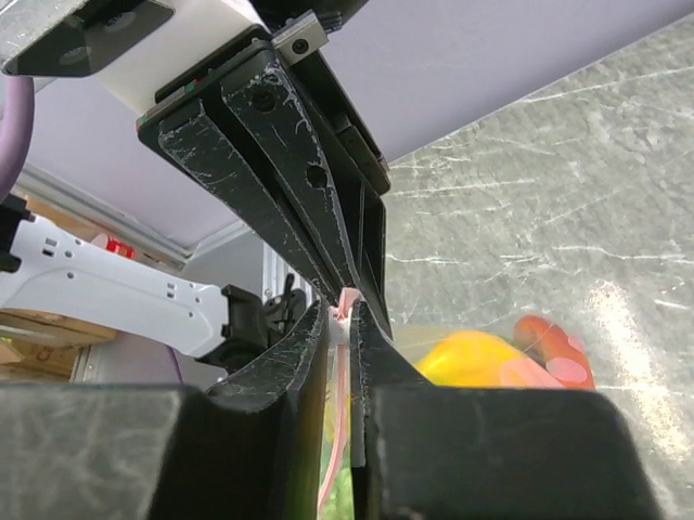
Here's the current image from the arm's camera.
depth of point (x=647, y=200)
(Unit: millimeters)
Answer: 421 millimeters
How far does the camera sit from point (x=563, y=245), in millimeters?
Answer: 446 millimeters
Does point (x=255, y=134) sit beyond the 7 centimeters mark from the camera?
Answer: yes
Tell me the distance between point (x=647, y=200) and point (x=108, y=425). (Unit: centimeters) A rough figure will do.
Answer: 50 centimeters
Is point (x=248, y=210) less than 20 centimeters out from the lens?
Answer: yes
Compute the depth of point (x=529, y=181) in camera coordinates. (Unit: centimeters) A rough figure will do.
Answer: 50 centimeters
